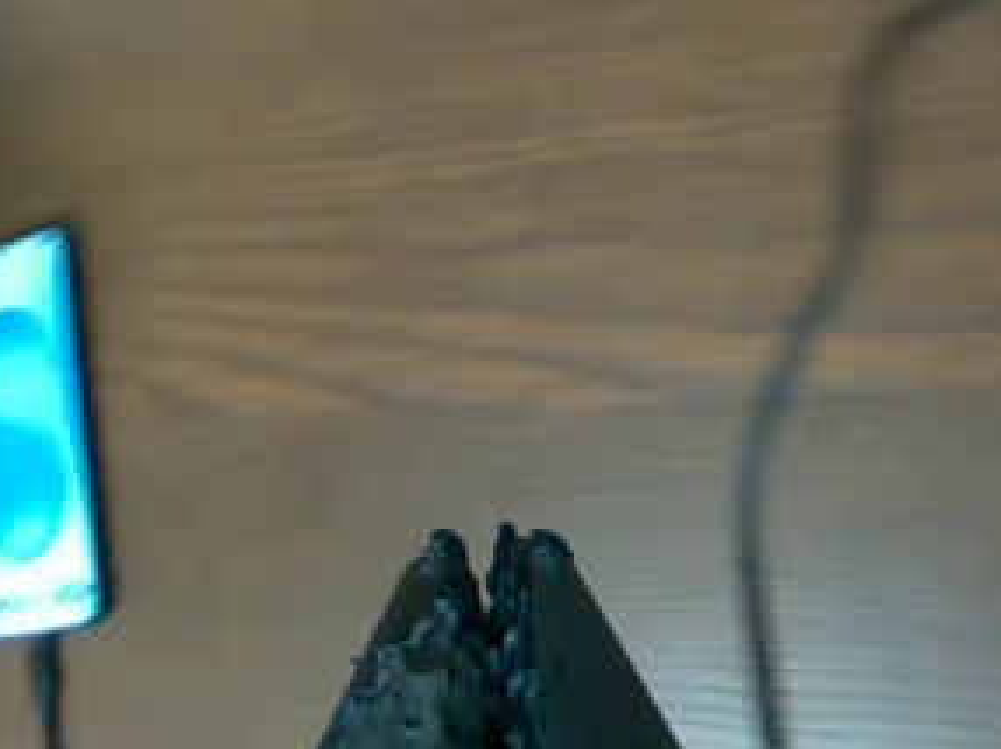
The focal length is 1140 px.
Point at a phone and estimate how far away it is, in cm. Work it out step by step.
Location: (8, 299)
Edge pixels: (4, 243), (36, 631)
Size in the image = √((36 − 4)² + (631 − 243)²) = 389 px
True size ≈ 15.4 cm
Depth = focal length × true size ÷ size in the image = 1140 × 15.4 ÷ 389 = 45.1 cm
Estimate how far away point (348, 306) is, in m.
0.40
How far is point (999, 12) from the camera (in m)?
0.32
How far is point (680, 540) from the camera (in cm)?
33.7
